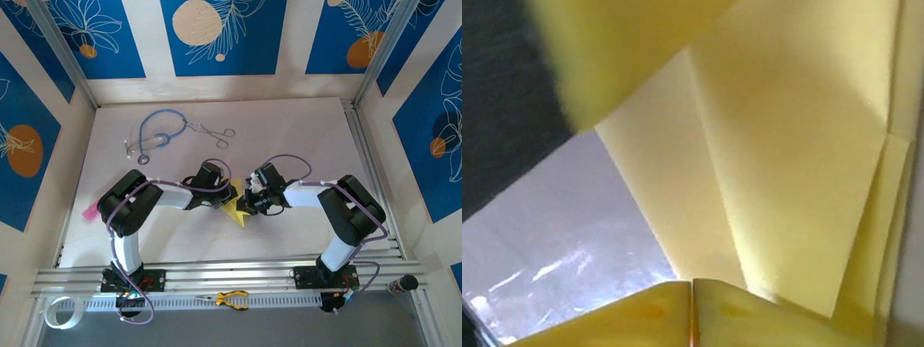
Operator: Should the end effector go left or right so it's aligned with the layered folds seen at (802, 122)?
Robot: right
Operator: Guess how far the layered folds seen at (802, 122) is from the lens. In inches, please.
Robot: 3.3 inches
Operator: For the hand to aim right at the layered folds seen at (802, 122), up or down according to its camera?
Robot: up
